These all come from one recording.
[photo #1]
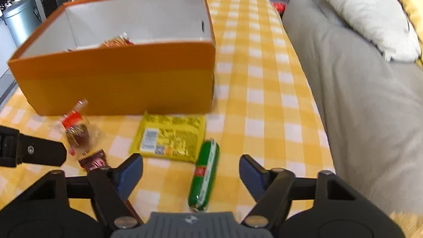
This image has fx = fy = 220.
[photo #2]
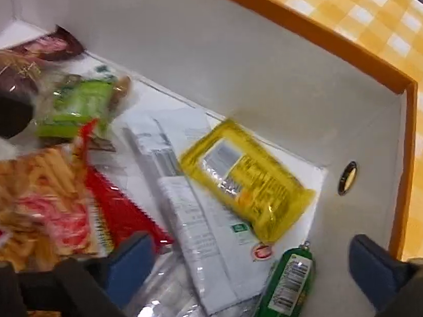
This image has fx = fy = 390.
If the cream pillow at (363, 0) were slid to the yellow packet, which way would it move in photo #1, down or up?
down
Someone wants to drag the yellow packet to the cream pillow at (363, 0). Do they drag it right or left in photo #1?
right
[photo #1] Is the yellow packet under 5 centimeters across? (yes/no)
no
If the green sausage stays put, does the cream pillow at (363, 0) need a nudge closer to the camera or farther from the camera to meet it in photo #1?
closer
